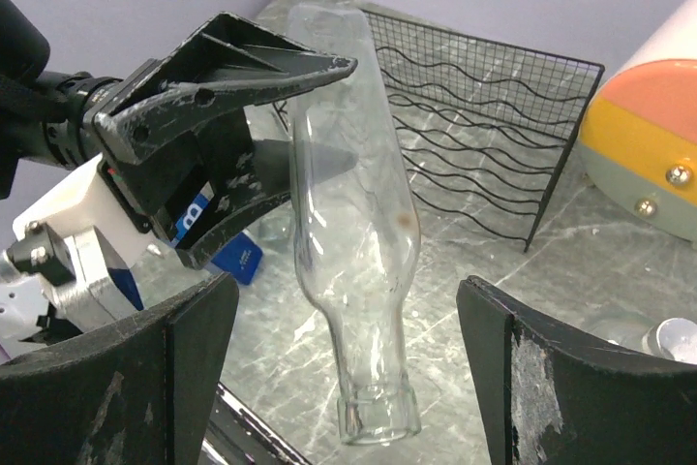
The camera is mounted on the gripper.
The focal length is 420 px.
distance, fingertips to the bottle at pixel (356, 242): 0.041 metres
